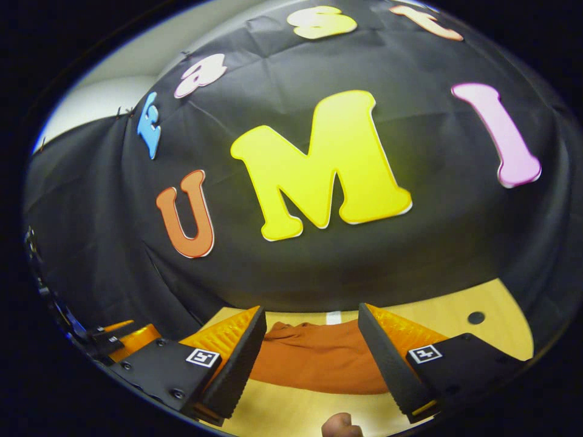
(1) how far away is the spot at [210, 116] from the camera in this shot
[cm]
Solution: About 48.2 centimetres.
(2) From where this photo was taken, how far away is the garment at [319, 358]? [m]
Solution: About 0.385 metres.
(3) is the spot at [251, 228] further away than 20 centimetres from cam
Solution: Yes.
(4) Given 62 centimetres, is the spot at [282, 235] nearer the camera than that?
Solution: Yes.
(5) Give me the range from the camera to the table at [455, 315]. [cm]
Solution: About 32.4 centimetres.
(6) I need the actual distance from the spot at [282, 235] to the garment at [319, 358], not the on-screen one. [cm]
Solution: About 39.2 centimetres.
